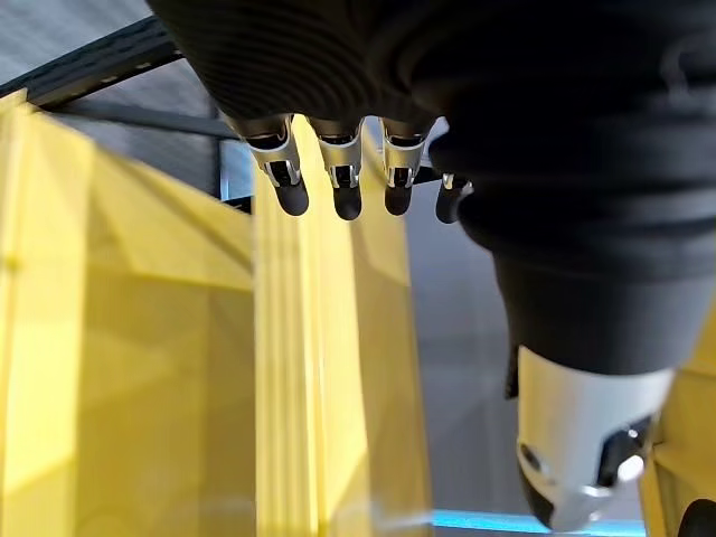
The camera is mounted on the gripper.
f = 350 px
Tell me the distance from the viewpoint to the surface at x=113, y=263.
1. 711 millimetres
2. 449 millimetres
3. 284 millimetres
2
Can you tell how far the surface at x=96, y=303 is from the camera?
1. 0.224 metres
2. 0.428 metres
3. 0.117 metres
2
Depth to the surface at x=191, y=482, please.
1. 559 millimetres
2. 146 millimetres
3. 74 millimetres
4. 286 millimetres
1
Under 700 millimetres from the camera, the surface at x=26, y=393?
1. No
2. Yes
2
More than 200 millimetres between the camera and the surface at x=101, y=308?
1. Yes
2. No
1
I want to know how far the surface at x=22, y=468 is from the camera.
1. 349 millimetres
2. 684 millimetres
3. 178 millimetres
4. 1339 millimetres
1
